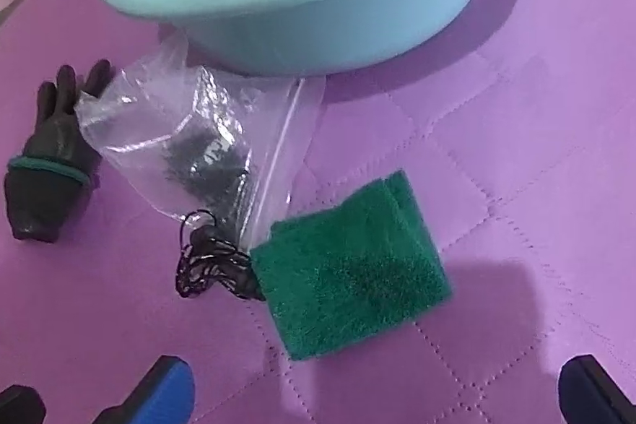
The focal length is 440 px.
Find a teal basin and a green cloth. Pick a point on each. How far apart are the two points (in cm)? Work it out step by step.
Teal basin: pixel (316, 19), depth ≈ 18.0 cm
Green cloth: pixel (352, 269), depth ≈ 18.7 cm
Offset across the image ≈ 11.1 cm
Depth offset = 18.7 - 18.0 = 0.7 cm
Straight-line distance = sqrt(offset across the image^2 + depth offset^2) = sqrt(11.1^2 + 0.7^2) = 11.1 cm
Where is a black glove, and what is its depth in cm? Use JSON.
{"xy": [53, 171], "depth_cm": 20.7}
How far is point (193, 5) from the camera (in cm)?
15.0
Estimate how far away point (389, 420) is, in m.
0.171
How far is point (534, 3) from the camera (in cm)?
25.4
